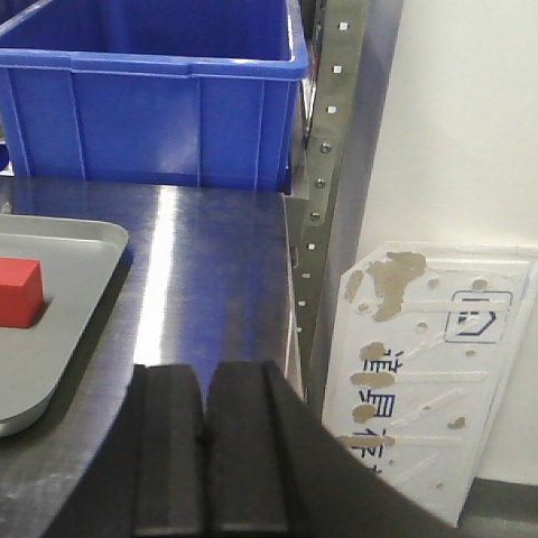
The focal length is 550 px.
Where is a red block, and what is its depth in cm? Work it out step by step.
Pixel: (6, 286)
Opposite edges: (4, 326), (8, 258)
Size in the image = √((8 - 4)² + (326 - 258)²) = 68 px
Physical size ≈ 4.8 cm
Distance = focal length · physical size / size in the image = 550 · 4.8 / 68 = 38.8 cm
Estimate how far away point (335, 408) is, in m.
1.021
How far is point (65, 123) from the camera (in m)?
0.618
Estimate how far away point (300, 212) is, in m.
0.639
